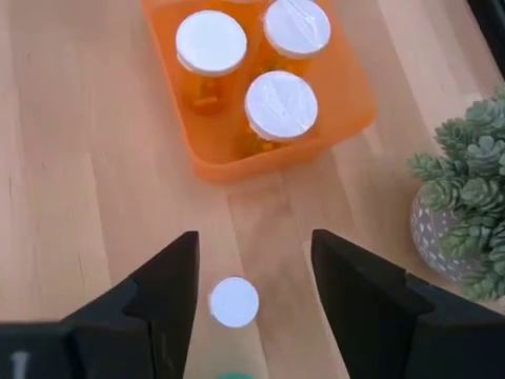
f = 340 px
Input: Distance between end-effector fingertips and the small medicine bottle located at (211, 42)?
Output: about 0.161 m
